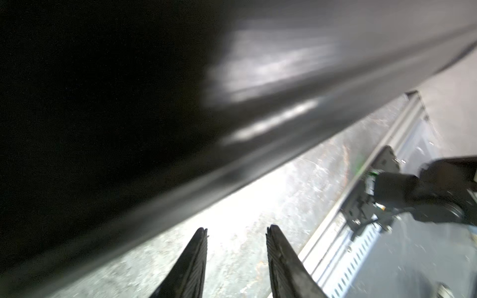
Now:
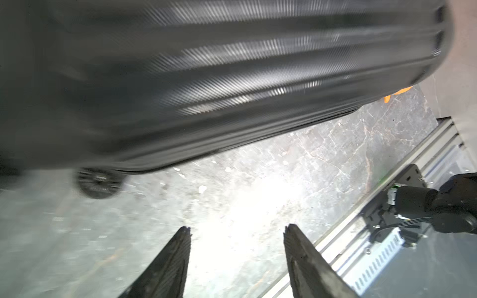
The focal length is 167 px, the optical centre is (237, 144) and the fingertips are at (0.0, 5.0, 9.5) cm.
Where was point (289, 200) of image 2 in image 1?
[262, 214]
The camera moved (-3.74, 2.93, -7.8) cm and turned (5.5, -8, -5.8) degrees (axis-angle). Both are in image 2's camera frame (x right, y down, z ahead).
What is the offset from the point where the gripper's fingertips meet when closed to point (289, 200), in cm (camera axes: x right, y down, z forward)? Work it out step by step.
In image 1: (262, 214)
Lens distortion: small
Corrected for the turn = (262, 214) rotated by (-5.5, 8, 5.8) degrees = (280, 240)
Shift in y = 240 - 200 = 40 px
Pixels from centre = 240 - 144 = 96 px
Depth = (focal length · move down - pixels from centre · move ahead) / shift = (167 · 2.93 - 96 · (-7.8)) / 40 = (489.31 - (-748.8)) / 40 = 1238.11 / 40 = 31.0 cm
Right of the camera ≈ 9.6 cm
Down from the camera ≈ 9.7 cm
From the fingertips = (right, down, depth) - fingertips = (9.6, 9.7, 31.0) - (0.0, 5.0, 9.5) = (9.6, 4.7, 21.5) cm
Is that point where the fingertips would close? no
